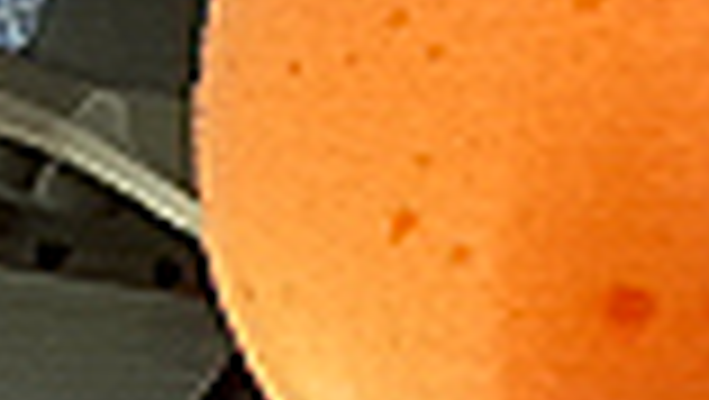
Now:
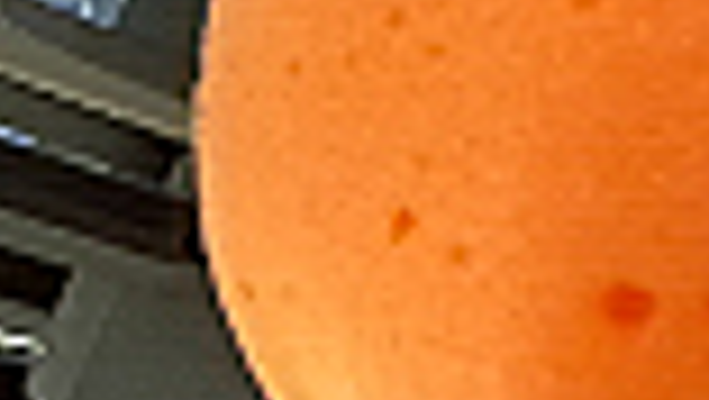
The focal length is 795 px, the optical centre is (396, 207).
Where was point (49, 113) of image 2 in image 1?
out of view
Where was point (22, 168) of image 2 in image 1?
out of view
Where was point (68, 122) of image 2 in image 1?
out of view
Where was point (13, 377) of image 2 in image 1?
out of view
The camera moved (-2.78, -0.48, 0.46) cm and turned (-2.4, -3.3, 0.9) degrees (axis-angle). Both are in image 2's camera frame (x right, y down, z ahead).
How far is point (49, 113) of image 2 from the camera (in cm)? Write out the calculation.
Same point in image 1: out of view, so can't triangulate
Depth ≈ 23.5 cm
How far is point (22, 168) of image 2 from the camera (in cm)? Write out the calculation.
Same point in image 1: out of view, so can't triangulate
Depth ≈ 20.9 cm
